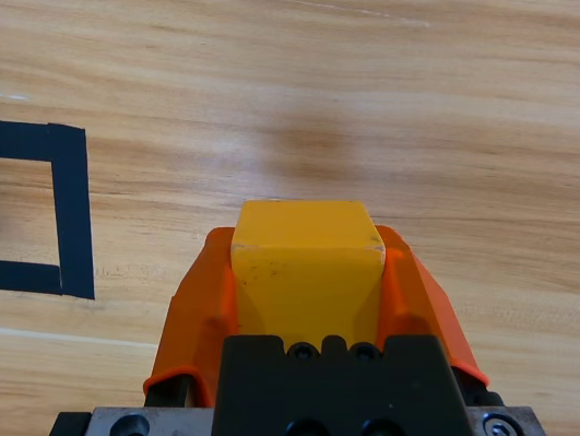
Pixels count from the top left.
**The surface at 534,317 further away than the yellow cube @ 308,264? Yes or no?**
Yes.

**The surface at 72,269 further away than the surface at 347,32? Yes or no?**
Yes.

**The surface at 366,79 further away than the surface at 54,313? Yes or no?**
No.

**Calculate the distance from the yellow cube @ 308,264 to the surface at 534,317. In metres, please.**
0.201

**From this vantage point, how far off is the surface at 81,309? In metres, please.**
0.258

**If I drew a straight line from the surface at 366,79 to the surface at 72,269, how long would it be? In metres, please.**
0.196

